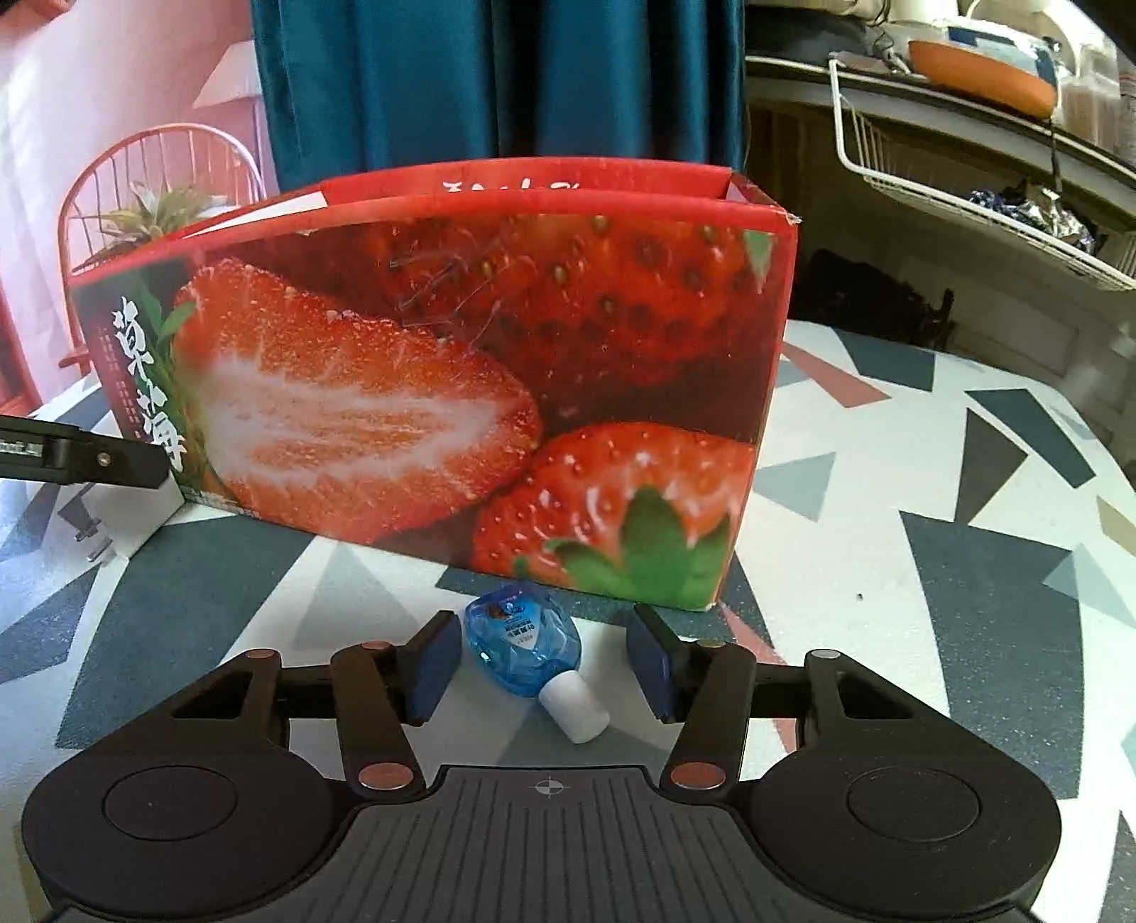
The width of the blue bottle is 2.7 centimeters.
From the blue bottle near x=518, y=632 to the box near x=498, y=366 it is 7.5 centimeters.
